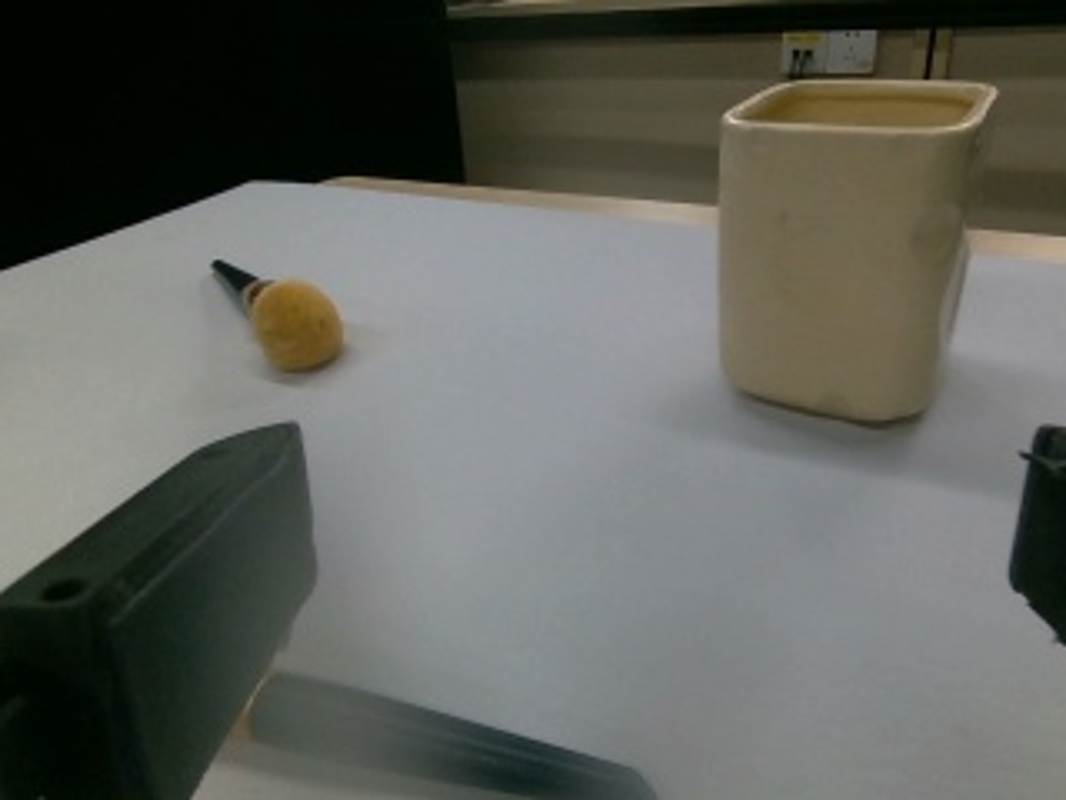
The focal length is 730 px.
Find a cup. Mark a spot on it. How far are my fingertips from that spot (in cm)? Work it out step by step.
Where the fingertips would meet: pixel (652, 441), depth: about 11.2 cm
Cup: pixel (847, 155), depth: about 22.1 cm
Ahead = object depth - fingertip depth = 22.1 - 11.2 = 10.9 cm
Right of the fingertips: about 6.9 cm
Down from the fingertips: about -8.1 cm
Straight-line distance = sqrt(ahead^2 + right^2 + down^2) = sqrt(10.9^2 + 6.9^2 + (-8.1)^2) = 15.2 cm
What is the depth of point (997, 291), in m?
0.358
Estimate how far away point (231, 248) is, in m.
0.520
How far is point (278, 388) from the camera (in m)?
0.338
